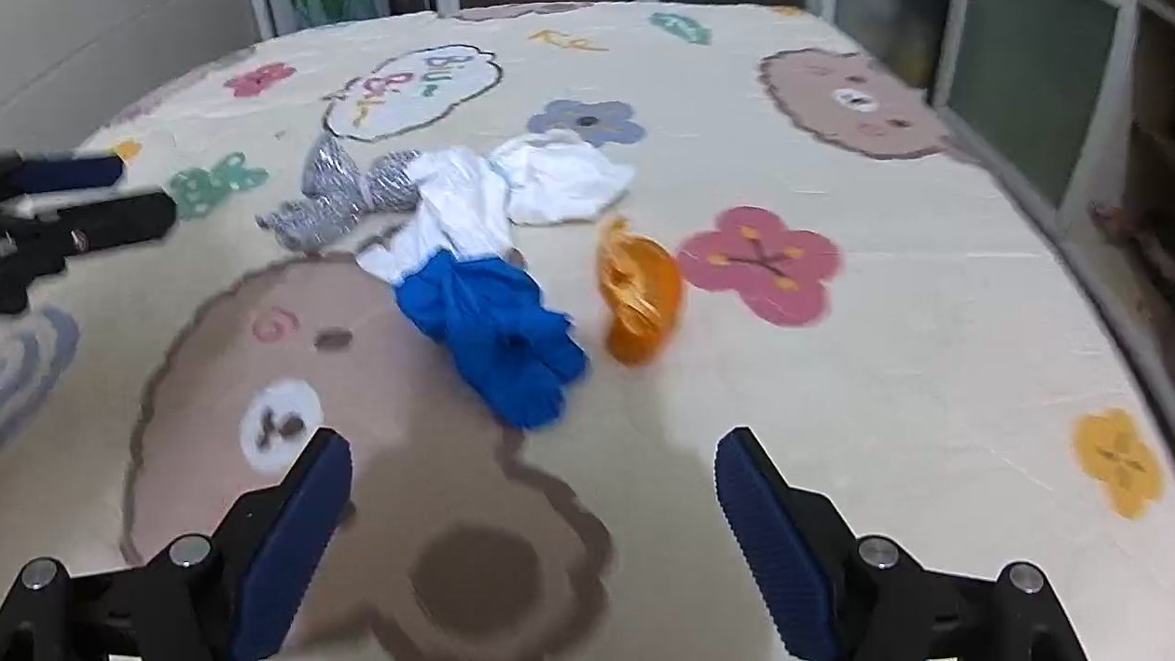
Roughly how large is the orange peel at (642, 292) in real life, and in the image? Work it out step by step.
True span ≈ 5.2 cm
Edge pixels: (634, 234), (652, 360)
Apparent span = √((652 − 634)² + (360 − 234)²) = 127 px
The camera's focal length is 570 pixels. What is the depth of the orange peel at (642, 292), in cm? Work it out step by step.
Depth = focal length × true span / apparent span = 570 × 5.2 / 127 = 23.3 cm
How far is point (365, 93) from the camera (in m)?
0.465
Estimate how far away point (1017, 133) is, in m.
0.962
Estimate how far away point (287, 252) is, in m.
0.296
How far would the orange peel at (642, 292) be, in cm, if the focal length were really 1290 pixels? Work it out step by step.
Depth = focal length × true span / apparent span = 1290 × 5.2 / 127 = 52.8 cm
